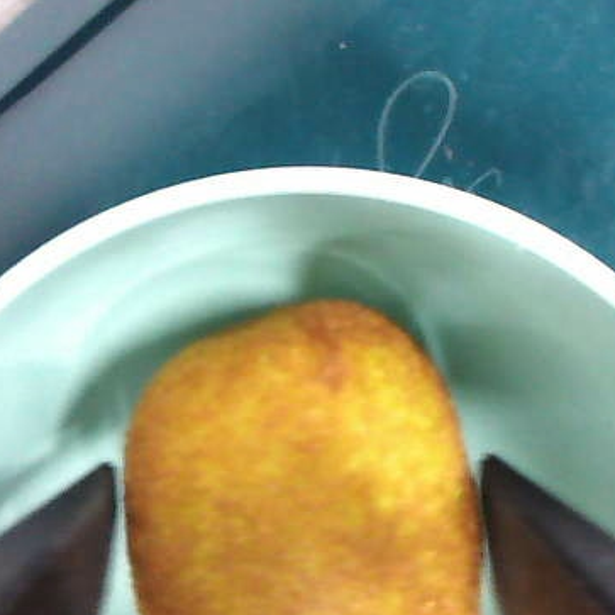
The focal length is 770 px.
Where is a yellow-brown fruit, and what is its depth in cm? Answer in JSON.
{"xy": [305, 507], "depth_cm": 10.4}
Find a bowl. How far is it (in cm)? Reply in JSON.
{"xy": [593, 348], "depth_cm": 10.8}
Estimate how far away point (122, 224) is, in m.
0.096
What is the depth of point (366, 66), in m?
0.152
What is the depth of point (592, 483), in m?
0.123
